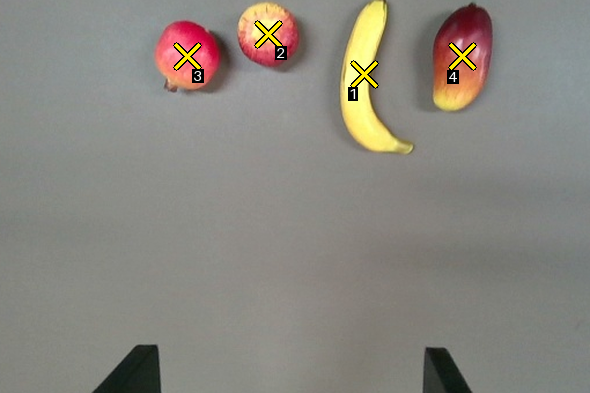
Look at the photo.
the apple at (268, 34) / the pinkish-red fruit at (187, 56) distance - 3.9 inches
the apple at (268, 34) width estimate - 2.8 inches
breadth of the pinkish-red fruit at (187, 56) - 3.0 inches
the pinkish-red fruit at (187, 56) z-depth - 20.6 inches
